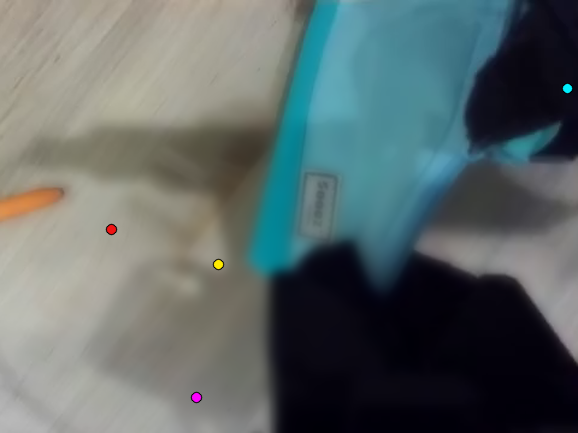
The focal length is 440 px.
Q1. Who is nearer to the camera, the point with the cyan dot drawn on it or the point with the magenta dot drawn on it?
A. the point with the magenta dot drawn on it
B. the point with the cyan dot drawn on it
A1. B

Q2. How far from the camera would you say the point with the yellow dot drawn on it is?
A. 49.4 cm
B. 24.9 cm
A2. B

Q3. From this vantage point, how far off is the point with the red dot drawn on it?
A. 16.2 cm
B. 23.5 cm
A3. B

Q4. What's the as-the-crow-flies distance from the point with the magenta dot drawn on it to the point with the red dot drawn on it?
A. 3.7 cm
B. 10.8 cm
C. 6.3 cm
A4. B

